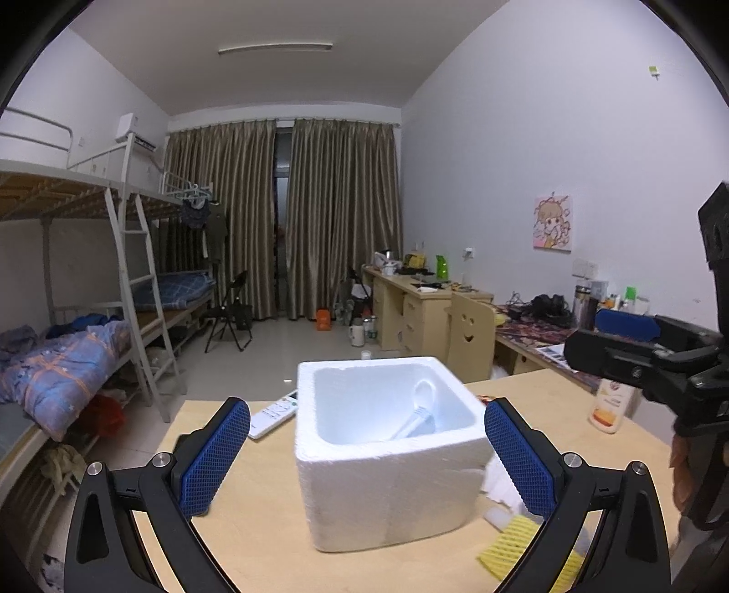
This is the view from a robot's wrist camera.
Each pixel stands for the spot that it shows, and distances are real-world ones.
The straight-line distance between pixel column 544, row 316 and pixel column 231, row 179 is 362 cm.
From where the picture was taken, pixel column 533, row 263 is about 142 cm away.
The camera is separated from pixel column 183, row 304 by 237 cm.
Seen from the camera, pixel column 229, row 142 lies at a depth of 284 cm.
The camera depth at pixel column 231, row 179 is 299 cm.
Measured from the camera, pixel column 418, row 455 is 19 cm away.
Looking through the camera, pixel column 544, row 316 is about 116 cm away.
